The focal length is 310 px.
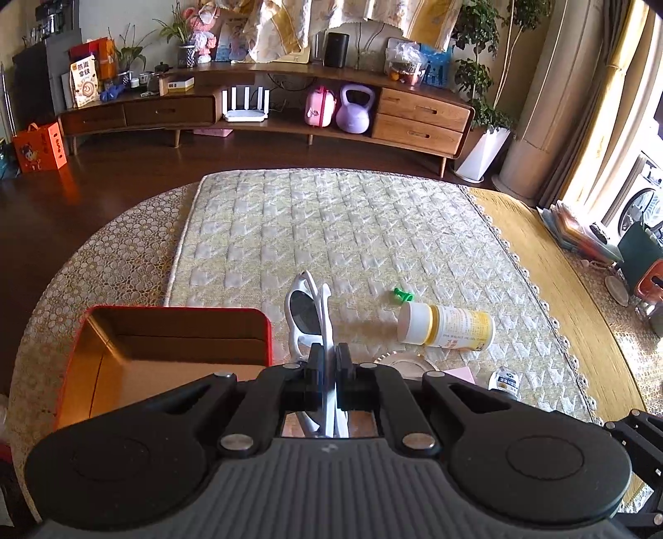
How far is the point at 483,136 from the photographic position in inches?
56.85

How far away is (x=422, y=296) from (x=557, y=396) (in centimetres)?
23.2

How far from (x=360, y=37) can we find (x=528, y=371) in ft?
5.99

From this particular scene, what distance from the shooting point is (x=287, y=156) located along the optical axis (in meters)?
1.59

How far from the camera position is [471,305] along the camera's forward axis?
1.250 ft

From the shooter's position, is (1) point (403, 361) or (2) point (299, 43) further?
(2) point (299, 43)

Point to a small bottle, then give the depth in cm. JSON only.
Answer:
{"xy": [506, 379], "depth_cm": 29.0}

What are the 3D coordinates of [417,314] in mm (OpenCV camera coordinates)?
(90, 38, 303)

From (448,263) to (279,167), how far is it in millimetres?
1281

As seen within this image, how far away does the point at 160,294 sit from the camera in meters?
0.33

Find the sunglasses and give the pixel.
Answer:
(309, 311)

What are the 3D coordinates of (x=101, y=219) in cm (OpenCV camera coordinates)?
(-102.8, -26.0, 112.0)

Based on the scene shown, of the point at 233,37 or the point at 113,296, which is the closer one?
the point at 113,296

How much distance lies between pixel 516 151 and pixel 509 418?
6.568ft

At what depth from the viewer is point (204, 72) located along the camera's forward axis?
1.28 metres

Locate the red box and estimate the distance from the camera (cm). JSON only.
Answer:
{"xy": [173, 315], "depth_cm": 25.4}

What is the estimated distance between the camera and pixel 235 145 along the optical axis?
5.343ft

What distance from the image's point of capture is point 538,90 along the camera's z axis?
122.8cm

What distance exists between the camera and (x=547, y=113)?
4.086 feet

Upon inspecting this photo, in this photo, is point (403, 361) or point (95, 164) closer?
point (403, 361)
